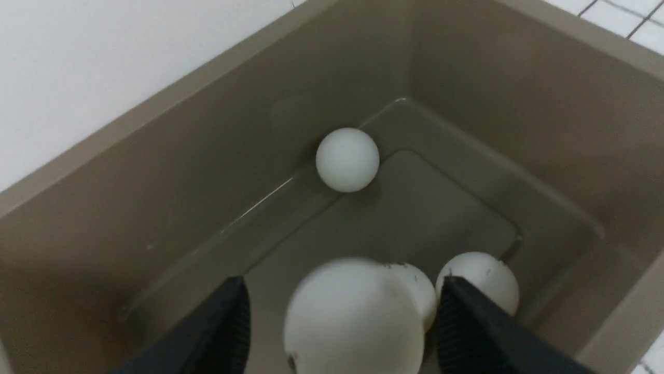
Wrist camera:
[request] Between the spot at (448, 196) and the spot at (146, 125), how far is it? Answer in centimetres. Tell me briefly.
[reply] It comes to 18.4 cm.
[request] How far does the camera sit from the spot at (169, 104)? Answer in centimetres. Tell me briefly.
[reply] The camera is 23.0 cm from the spot at (169, 104).
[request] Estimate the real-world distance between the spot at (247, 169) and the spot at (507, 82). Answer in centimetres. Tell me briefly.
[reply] That's roughly 16.3 cm.
